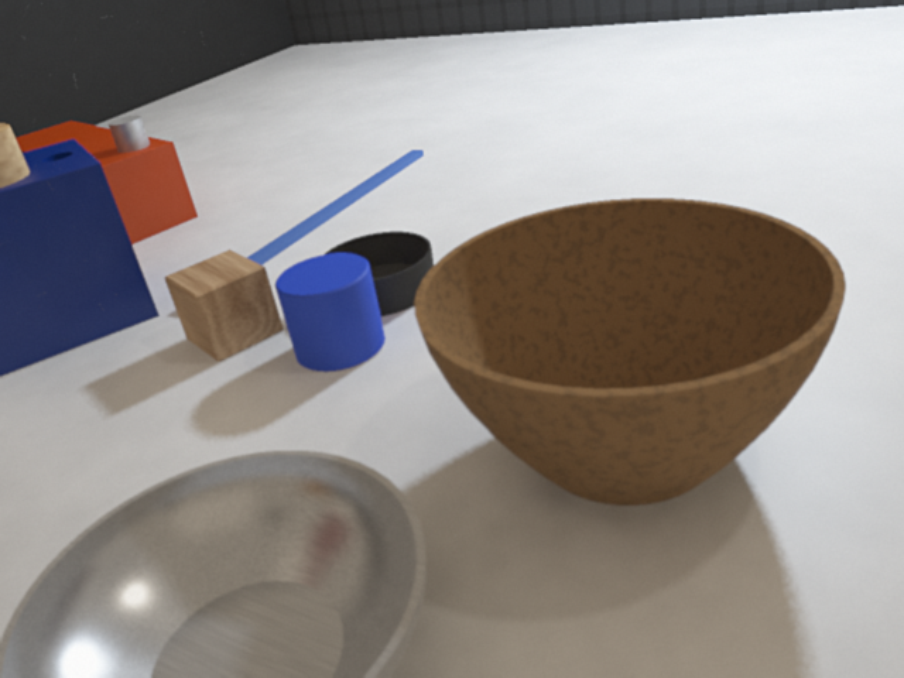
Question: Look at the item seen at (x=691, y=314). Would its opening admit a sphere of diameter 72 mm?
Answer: yep

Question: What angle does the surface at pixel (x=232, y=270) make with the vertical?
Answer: 89°

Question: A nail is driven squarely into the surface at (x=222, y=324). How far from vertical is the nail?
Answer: 90°

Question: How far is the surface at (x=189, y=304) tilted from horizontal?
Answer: 89°

